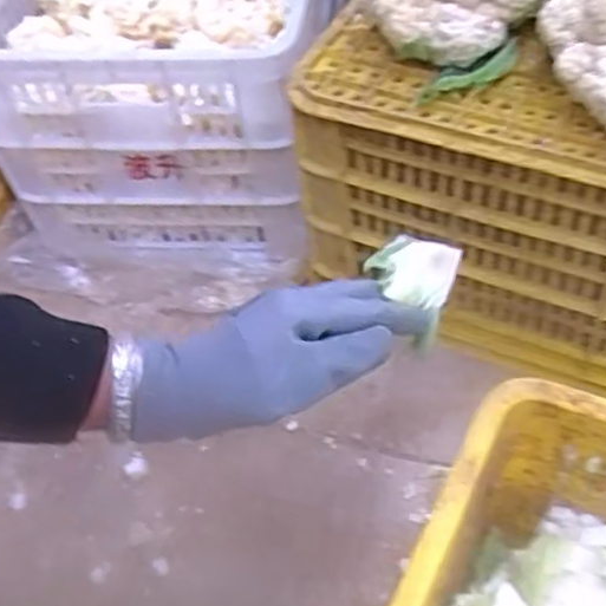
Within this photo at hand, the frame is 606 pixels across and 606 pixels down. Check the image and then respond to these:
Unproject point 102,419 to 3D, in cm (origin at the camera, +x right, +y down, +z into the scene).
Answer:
(-11.0, 6.5, 47.9)

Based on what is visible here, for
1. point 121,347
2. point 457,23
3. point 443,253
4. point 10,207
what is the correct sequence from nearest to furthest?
point 121,347, point 443,253, point 457,23, point 10,207

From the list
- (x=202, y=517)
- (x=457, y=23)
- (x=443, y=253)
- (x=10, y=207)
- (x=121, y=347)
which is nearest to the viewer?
(x=121, y=347)

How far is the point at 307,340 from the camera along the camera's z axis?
1.581ft

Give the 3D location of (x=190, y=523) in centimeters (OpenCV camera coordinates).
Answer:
(-10.3, 20.9, 80.8)

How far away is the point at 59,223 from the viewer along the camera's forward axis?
3.360 feet

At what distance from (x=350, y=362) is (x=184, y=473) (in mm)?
416

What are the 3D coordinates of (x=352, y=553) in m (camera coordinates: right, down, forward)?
(0.047, 0.230, 0.765)

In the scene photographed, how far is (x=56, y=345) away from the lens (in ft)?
1.477

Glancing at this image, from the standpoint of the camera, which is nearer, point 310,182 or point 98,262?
point 310,182

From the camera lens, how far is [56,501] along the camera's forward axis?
33.47 inches

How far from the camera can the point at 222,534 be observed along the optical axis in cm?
79.6

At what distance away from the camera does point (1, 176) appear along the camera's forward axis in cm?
97.5

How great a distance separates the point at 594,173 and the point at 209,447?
1.532ft

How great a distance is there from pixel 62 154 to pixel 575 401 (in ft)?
2.101

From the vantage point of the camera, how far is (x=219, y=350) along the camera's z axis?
0.470 metres

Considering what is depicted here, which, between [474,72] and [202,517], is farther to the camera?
[202,517]

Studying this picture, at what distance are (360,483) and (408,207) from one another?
0.275m

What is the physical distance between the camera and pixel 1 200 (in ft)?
3.297

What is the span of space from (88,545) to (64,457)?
0.101 metres

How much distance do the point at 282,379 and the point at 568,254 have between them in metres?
0.377

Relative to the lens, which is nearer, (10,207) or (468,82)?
(468,82)

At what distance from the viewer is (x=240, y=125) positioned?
0.866 meters
